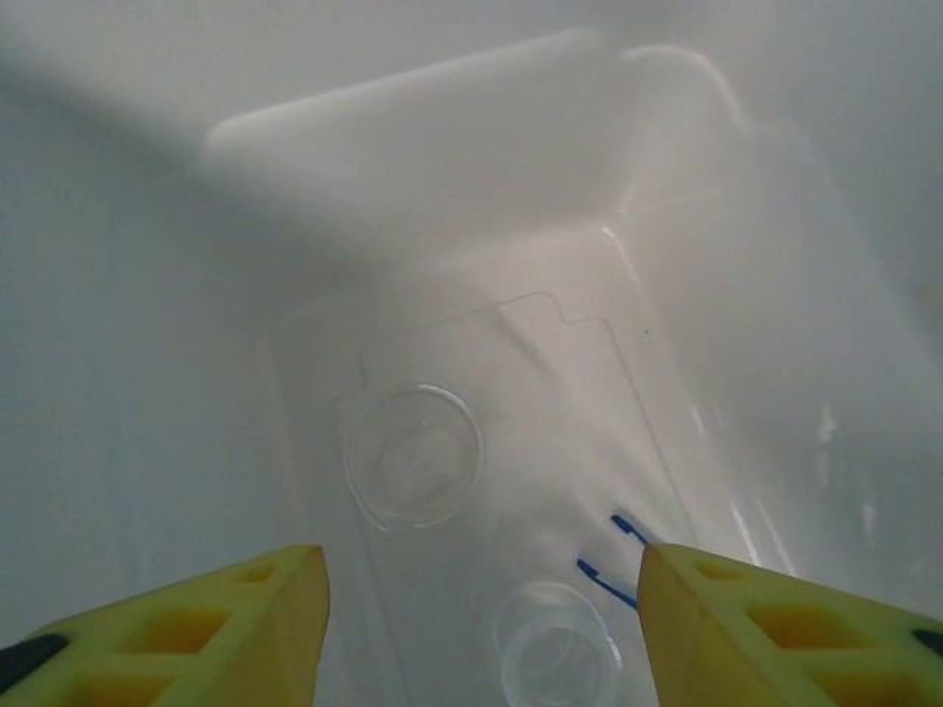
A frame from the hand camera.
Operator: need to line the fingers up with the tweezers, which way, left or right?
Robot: Easy: right.
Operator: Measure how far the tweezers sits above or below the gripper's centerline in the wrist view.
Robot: Looks like 12.1 centimeters down.
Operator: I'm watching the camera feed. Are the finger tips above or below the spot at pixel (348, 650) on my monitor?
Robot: The finger tips appear above the spot at pixel (348, 650) in the picture.
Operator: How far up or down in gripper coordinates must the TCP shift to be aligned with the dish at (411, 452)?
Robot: Move the gripper 8.0 centimeters down.
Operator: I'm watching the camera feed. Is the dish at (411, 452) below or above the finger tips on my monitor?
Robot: The dish at (411, 452) appears above the finger tips in the image.
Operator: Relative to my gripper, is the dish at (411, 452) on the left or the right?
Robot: The dish? left.
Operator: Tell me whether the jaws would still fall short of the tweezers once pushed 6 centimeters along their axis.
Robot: Yep.
